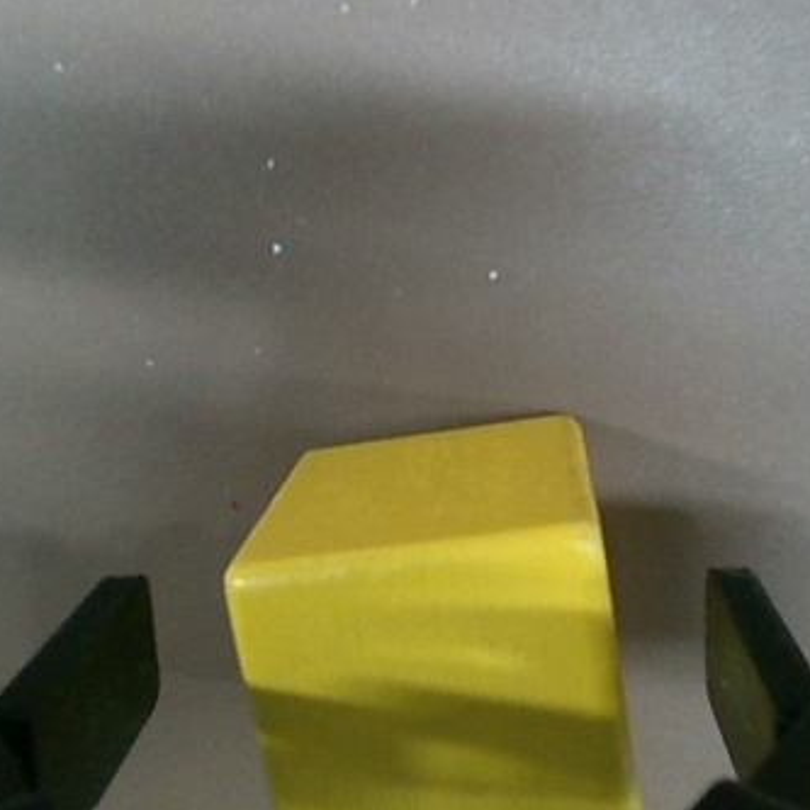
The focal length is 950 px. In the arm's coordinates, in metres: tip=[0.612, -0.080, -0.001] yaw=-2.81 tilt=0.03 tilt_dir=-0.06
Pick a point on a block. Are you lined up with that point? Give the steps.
Block: pixel (443, 619)
Where the gripper would land: (433, 613)
Error right in the picture ≈ 0.005 m
Error up in the picture ≈ 0.018 m
Picture right, in the arm's axes = (cos(yaw), sin(yaw)) = (cos(-2.81), sin(-2.81)) = (-0.946, -0.326)
Picture up, in the arm's axes = (-sin(yaw), cos(yaw)) = (0.326, -0.946)
Move = error right × picture right + error up × picture up = 0.005 × (-0.946, -0.326) + 0.018 × (0.326, -0.946) = (0.001, -0.019) m
Goal = tip + move = (0.612, -0.080) + (0.001, -0.019) = (0.613, -0.099) m
Distance to move = √(0.001² + (-0.019)²) = 0.019 m
Lined up (within 0.02 m)? 0.019 < 0.02, so yes
